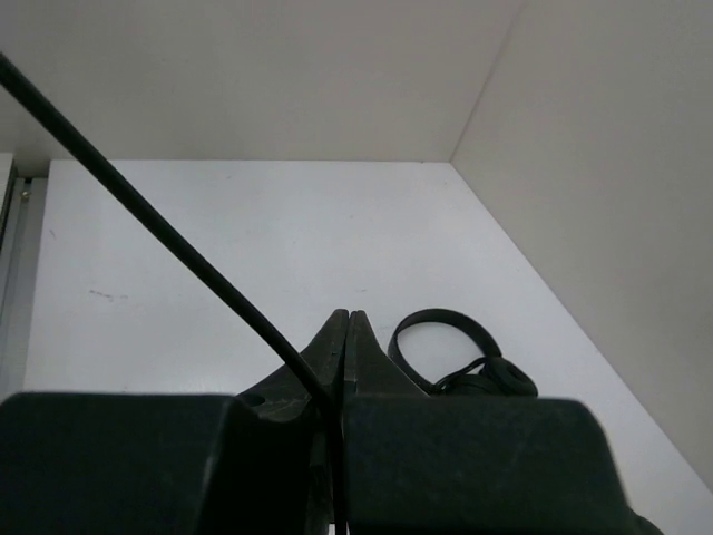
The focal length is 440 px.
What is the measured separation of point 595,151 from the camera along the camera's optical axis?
1.988ft

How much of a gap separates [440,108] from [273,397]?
805 millimetres

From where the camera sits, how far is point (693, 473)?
52.8 cm

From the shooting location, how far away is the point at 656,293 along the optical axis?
1.804 ft

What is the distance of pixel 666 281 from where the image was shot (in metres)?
0.537

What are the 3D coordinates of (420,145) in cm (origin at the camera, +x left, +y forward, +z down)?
(-10.6, 85.1, -23.1)

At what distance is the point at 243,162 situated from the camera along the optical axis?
0.725 meters

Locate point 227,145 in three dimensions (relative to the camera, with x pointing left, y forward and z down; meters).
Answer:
(0.221, 0.697, -0.190)

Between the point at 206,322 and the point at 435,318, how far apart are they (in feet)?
0.942

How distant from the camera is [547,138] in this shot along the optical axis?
0.679 metres

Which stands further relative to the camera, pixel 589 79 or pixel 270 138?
pixel 270 138

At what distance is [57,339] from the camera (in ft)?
1.443

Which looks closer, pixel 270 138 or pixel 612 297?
pixel 612 297

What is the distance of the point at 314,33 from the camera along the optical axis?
0.621 metres

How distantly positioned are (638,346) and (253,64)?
658 mm

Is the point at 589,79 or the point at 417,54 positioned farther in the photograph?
the point at 417,54

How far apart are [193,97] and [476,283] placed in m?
0.497
